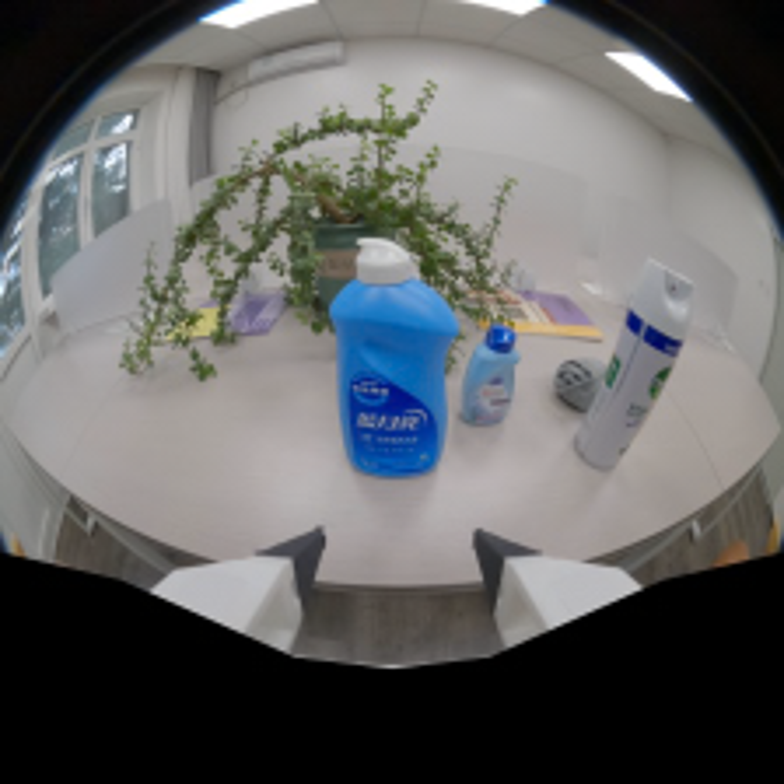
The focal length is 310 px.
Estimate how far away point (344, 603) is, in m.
0.780
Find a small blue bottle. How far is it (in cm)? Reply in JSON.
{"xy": [488, 386], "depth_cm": 28.4}
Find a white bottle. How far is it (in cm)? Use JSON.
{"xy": [624, 397], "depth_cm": 21.0}
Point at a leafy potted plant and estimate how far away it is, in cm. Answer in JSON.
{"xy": [327, 208], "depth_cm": 41.0}
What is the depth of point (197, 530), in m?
0.215
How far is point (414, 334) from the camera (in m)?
0.179
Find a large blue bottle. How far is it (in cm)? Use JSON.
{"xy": [397, 334], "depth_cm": 17.8}
